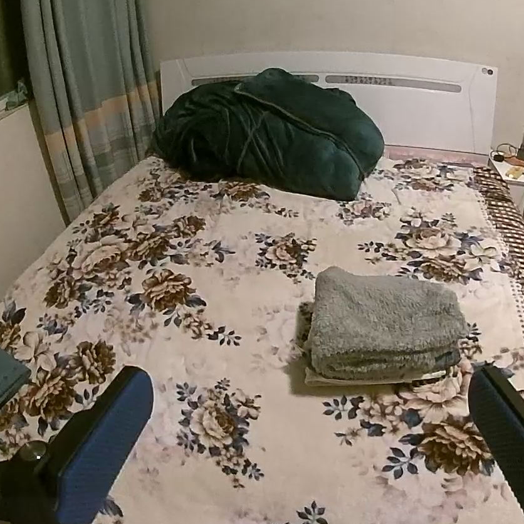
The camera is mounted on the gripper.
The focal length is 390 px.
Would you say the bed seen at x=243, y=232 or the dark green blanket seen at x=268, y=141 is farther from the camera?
The dark green blanket

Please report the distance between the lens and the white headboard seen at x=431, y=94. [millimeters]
Approx. 1704 mm

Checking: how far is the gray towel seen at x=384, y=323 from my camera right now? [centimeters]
Approx. 78.6 cm

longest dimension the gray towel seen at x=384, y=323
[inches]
Approx. 15.7 in

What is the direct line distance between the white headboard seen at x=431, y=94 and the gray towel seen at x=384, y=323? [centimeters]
Approx. 138.3 cm

